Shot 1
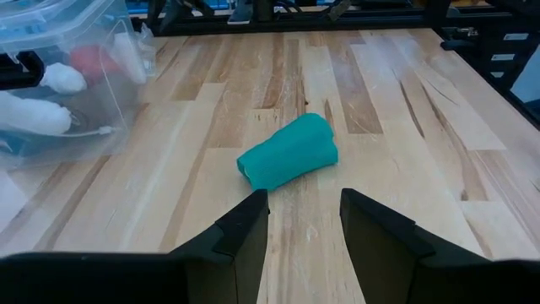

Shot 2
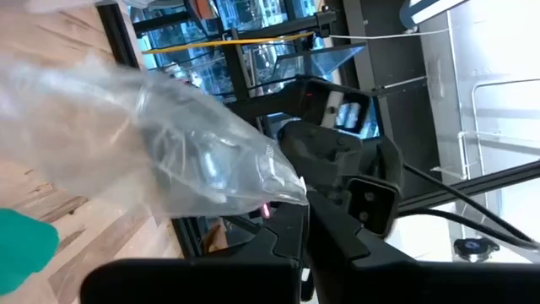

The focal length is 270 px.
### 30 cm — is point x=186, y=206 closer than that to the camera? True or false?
true

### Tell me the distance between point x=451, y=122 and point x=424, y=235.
They're about 156.6 cm apart.

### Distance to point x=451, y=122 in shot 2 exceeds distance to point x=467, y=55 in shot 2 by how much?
Point x=451, y=122 in shot 2 is 47.7 cm farther back.

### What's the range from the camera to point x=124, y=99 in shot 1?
It's roughly 39.4 cm from the lens.

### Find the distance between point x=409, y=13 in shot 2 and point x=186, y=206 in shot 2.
The distance is about 296.4 cm.

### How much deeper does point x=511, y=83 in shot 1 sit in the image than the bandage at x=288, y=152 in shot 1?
That's about 43.2 cm.

